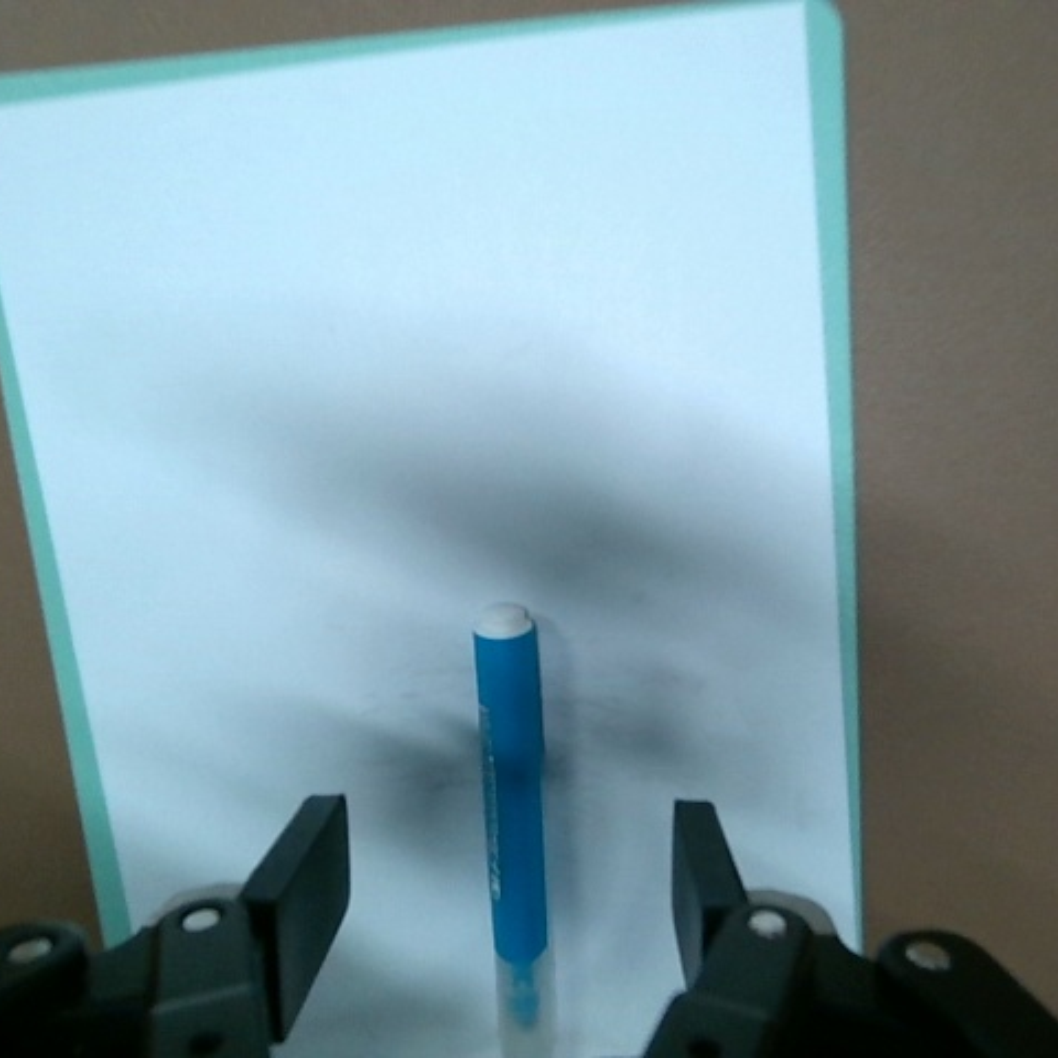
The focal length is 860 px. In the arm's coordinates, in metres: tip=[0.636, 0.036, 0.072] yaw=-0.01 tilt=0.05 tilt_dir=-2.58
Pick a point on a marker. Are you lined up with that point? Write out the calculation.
Marker: pixel (505, 772)
Going straight down, the gripper lands at: (536, 733)
Gap right in the image ≈ -0.008 m
Gap up in the image ≈ -0.009 m
Image right, in the arm's axes = (cos(yaw), sin(yaw)) = (cos(-0.01), sin(-0.01)) = (1.000, -0.010)
Image up, in the arm's axes = (-sin(yaw), cos(yaw)) = (0.010, 1.000)
Move = gap right × image right + gap up × image up = -0.008 × (1.000, -0.010) + (-0.009) × (0.010, 1.000) = (-0.008, -0.009) m
Target = tip + move = (0.636, 0.036) + (-0.008, -0.009) = (0.628, 0.027) m
Distance to move = √((-0.008)² + (-0.009)²) = 0.012 m
Lined up (within 0.02 m)? 0.012 < 0.02, so yes
